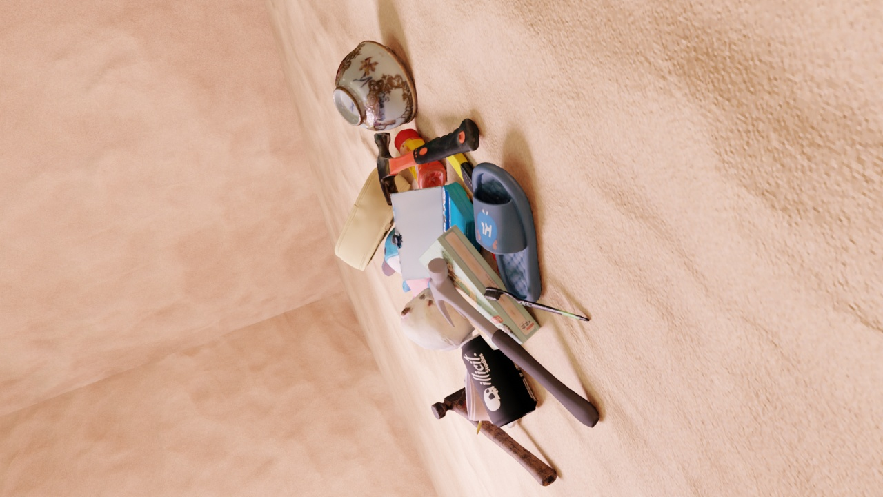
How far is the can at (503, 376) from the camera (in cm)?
104.4
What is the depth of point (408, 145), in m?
1.080
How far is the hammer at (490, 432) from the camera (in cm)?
119.3
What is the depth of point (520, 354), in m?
0.870
